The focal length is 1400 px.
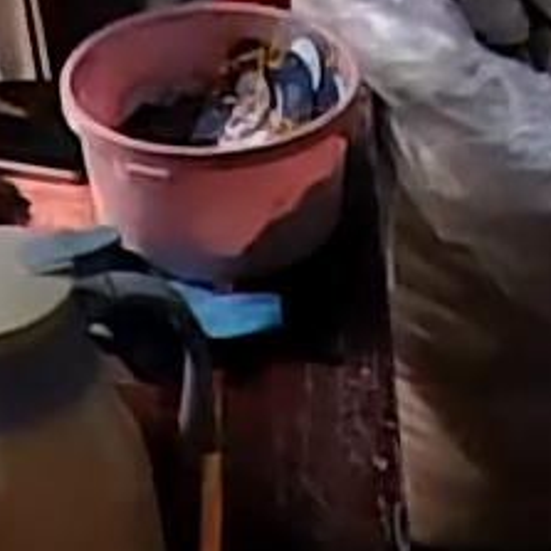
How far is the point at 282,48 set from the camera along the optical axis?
3.846ft

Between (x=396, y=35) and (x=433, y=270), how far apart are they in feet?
0.691

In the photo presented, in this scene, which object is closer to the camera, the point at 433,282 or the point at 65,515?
the point at 65,515

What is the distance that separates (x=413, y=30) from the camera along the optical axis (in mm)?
1269

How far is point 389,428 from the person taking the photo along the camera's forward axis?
37.57 inches

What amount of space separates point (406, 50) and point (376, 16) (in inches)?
2.18

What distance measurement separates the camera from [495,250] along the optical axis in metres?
1.258

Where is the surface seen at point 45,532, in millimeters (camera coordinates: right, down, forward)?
(-126, 140, 757)

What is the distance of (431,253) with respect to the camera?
128.2 centimetres

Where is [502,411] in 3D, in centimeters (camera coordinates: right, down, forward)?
(22.8, 13.6, 139.9)

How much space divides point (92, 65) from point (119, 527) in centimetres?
50.2

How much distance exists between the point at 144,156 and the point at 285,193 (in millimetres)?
106

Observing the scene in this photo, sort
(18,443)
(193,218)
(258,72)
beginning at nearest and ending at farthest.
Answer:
(18,443) < (193,218) < (258,72)

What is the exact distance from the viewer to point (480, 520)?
150.6cm

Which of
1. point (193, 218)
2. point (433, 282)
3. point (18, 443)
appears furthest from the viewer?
point (433, 282)

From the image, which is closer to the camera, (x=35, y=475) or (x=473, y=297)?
(x=35, y=475)

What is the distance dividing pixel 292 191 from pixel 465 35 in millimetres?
306

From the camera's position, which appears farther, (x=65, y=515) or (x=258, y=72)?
(x=258, y=72)

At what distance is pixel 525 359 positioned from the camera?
4.427ft

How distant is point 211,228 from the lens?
3.514 ft

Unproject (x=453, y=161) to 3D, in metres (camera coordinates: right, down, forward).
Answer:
(0.157, -0.099, 1.249)

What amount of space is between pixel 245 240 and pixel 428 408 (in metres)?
0.422

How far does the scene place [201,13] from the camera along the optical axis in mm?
1172
